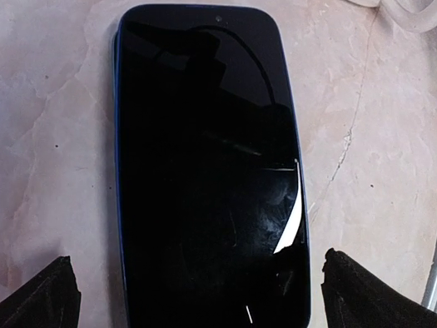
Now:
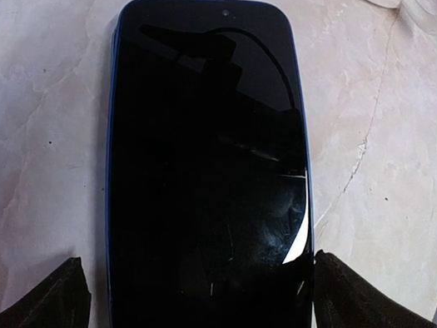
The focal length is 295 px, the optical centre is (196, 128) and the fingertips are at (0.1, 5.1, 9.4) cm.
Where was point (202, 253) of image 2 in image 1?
[208, 242]
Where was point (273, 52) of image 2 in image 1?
[263, 57]
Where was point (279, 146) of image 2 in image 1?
[272, 142]
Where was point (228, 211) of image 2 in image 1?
[229, 202]
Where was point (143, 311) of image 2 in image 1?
[155, 300]
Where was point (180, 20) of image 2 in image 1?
[175, 26]
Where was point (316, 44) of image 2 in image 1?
[301, 44]
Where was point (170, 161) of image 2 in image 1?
[173, 159]
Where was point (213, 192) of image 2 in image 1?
[214, 186]
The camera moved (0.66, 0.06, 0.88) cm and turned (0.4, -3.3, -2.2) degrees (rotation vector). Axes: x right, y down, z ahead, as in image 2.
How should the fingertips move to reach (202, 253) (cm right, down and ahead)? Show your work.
In image 1: (208, 242)
Lens distortion: small
With the camera's turn undone = (208, 242) rotated by (-0.4, 3.3, 2.2) degrees = (221, 245)
Shift in x = 221 - 202 = 19 px
Pixels from centre = 221 - 196 = 25 px
Depth = (focal length · move right - pixels from centre · move ahead) / shift = (295 · 0.66 - 25 · 0.88) / 19 = (194.7 - 22) / 19 = 172.7 / 19 = 9.1 cm
Right of the camera ≈ 0.2 cm
Down from the camera ≈ 4.1 cm
From the fingertips = (right, down, depth) - fingertips = (0.2, 4.1, 9.1) - (0.1, 5.1, 9.4) = (0.1, -1.0, -0.3) cm
Would the fingertips close on that exact spot? maybe
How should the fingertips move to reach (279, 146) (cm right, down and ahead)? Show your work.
In image 1: (272, 142)
Lens distortion: small
With the camera's turn undone = (272, 142) rotated by (-0.4, 3.3, 2.2) degrees = (290, 148)
Shift in x = 290 - 279 = 11 px
Pixels from centre = 290 - 196 = 94 px
Depth = (focal length · move right - pixels from centre · move ahead) / shift = (295 · 0.66 - 94 · 0.88) / 11 = (194.7 - 82.72) / 11 = 111.98 / 11 = 10.2 cm
Right of the camera = (x - centre x) · depth / focal length = (279 - 196) · 10.2 / 295 = 2.9 cm
Down from the camera = (y - centre y) · depth / focal length = (146 - 128) · 10.2 / 295 = 0.6 cm
From the fingertips = (right, down, depth) - fingertips = (2.9, 0.6, 10.2) - (0.1, 5.1, 9.4) = (2.8, -4.5, 0.8) cm
Would the fingertips close on that exact spot? no
